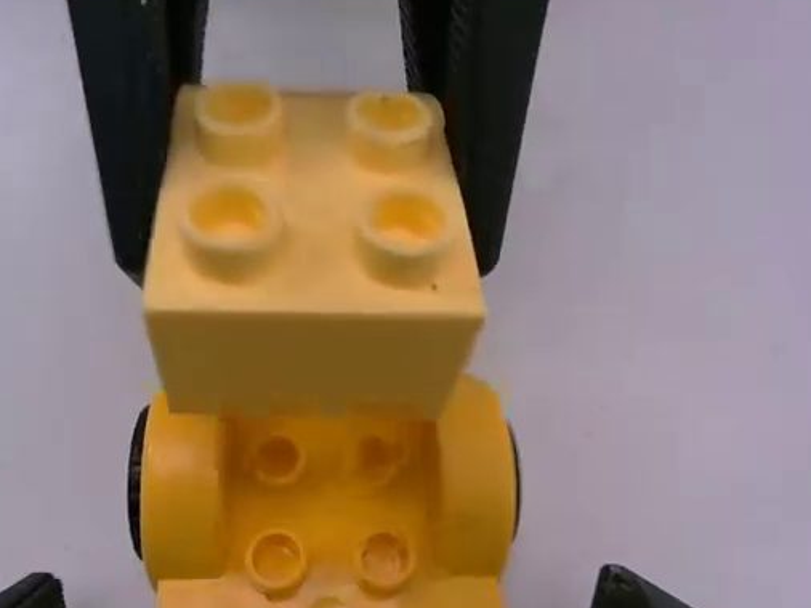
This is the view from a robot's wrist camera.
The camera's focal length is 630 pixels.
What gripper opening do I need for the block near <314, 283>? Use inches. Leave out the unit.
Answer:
1.2
